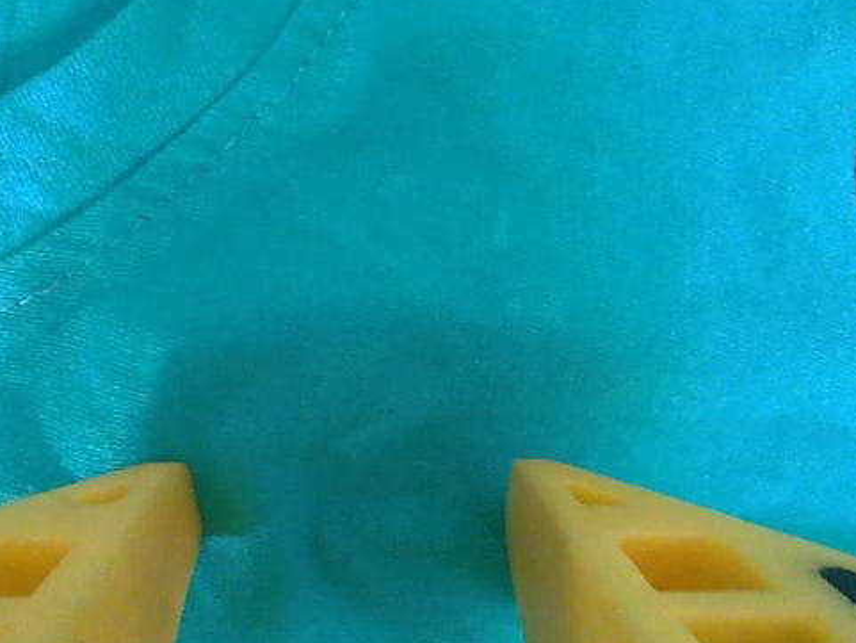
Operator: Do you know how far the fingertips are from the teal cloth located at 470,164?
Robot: 4.7 centimetres
